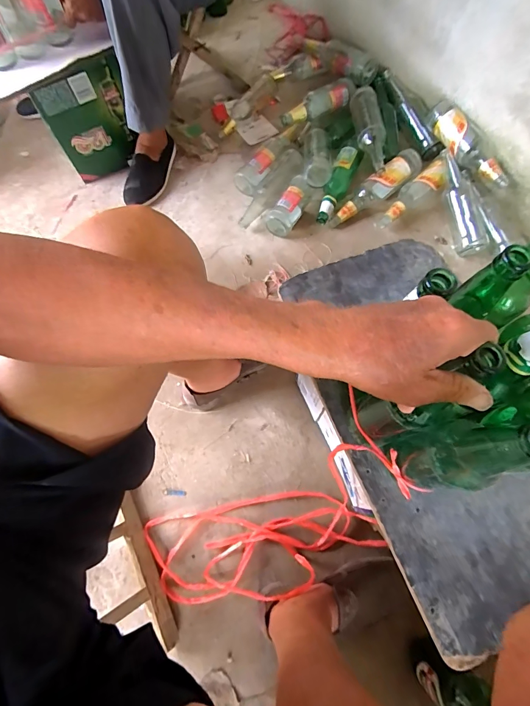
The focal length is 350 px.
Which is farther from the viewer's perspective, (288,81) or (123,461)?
(288,81)

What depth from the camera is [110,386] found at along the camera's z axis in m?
0.312

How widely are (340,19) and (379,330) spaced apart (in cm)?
153.1

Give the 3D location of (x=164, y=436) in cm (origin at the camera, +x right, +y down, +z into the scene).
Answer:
(-21.2, 17.7, 74.9)

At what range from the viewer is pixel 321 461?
0.706 meters

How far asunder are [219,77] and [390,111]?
2.084ft

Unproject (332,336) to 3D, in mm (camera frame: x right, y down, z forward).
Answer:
(44, -11, 232)

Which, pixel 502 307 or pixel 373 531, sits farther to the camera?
pixel 373 531

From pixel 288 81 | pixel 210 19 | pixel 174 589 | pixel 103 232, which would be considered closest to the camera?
pixel 103 232

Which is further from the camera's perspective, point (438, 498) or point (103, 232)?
point (438, 498)

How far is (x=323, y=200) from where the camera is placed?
0.916 m

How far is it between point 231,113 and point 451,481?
47.63 inches

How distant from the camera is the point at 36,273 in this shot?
202mm

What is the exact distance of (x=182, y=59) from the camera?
1.089 metres

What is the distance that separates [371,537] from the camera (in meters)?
0.644

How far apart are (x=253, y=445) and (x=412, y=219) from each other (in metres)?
0.768

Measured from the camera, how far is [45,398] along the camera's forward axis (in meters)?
0.287

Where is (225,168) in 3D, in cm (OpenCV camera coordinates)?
(-11.7, -54.3, 103.8)

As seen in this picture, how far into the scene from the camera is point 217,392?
72.4 centimetres

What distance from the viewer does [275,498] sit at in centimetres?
68.1

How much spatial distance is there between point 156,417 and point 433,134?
1008 millimetres

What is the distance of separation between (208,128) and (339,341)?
4.165 ft

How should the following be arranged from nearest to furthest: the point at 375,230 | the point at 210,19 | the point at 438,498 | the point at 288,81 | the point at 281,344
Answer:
the point at 281,344
the point at 438,498
the point at 375,230
the point at 288,81
the point at 210,19
